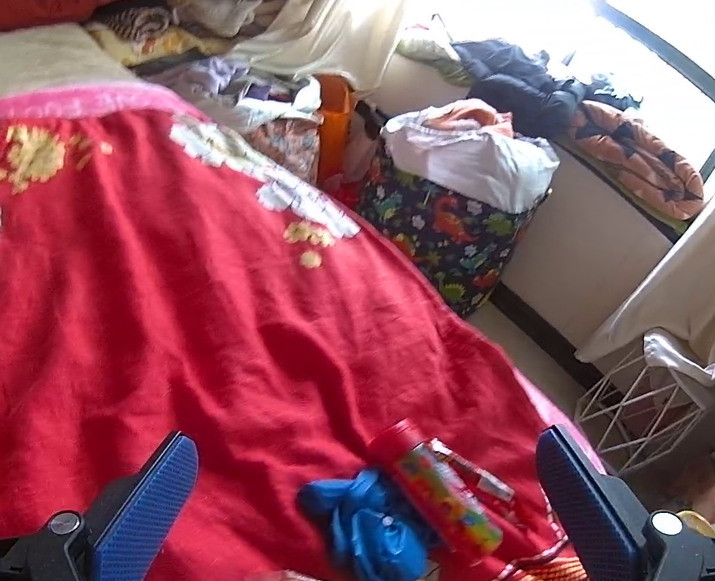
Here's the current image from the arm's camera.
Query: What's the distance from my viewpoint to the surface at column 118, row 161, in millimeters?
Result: 354 mm
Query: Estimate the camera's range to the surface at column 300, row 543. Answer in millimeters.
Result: 171 mm
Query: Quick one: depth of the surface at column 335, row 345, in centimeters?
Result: 28.3 cm
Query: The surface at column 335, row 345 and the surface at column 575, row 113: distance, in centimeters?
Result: 135.3 cm
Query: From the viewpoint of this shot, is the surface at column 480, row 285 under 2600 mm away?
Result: yes
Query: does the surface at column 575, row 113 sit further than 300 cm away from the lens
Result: no
